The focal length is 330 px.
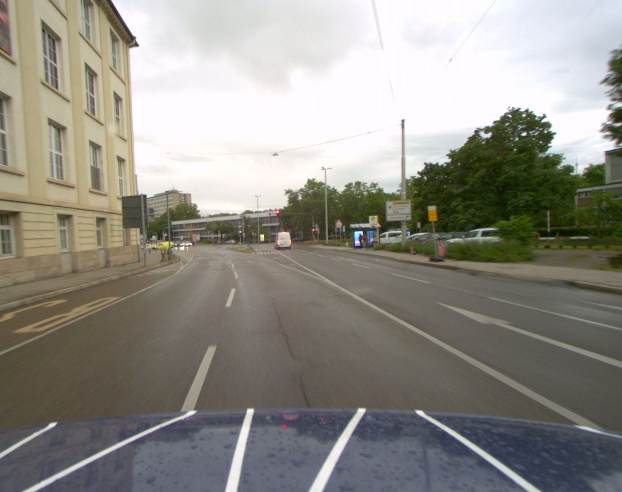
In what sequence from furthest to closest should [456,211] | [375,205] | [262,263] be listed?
[375,205]
[456,211]
[262,263]

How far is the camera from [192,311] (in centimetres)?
785

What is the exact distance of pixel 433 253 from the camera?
23510 mm

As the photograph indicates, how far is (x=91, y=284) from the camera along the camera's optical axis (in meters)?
12.3

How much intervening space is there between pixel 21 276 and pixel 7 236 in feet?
5.95

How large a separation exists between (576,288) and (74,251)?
68.6 feet

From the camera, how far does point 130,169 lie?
79.0ft

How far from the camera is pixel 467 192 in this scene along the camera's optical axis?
56.4 meters

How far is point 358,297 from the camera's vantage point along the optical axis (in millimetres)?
9475

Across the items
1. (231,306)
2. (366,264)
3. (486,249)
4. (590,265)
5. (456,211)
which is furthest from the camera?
(456,211)

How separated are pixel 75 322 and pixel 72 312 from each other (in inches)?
57.4

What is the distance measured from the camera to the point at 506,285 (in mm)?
12111

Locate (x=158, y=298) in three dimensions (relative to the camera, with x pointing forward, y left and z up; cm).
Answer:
(961, 484, -165)

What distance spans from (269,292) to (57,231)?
1230cm

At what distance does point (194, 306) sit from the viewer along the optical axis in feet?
27.8

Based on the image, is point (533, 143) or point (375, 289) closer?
point (375, 289)

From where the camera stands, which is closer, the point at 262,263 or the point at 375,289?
the point at 375,289

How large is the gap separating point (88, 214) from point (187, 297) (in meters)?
12.3

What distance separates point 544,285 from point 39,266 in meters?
19.1

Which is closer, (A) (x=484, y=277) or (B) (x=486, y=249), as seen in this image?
(A) (x=484, y=277)

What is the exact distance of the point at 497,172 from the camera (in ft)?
186

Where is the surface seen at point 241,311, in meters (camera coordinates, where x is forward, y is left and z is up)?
(7.79, 1.77, -1.58)

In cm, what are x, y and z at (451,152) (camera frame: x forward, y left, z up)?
(6133, -2281, 1584)
